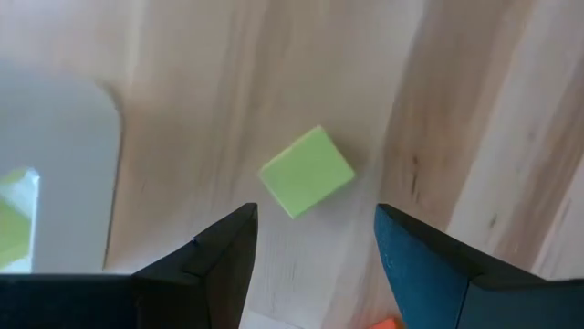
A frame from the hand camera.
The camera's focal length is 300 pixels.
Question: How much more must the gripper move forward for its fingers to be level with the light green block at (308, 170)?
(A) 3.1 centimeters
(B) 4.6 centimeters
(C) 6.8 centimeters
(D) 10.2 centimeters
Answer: A

